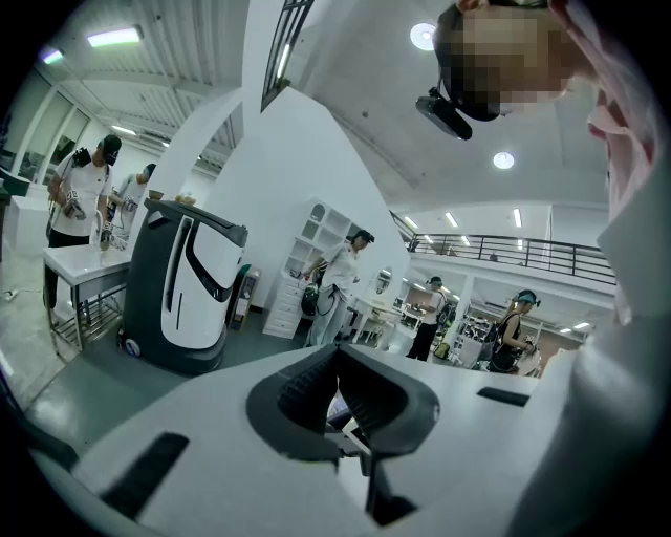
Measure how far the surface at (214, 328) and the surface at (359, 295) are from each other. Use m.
2.430 metres
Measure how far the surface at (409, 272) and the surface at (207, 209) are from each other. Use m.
5.912 metres
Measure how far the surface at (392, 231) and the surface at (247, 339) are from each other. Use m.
3.046 metres
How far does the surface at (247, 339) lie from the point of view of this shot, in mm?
1440 millimetres
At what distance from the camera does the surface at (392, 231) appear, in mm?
3081 millimetres
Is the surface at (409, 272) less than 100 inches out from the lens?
no
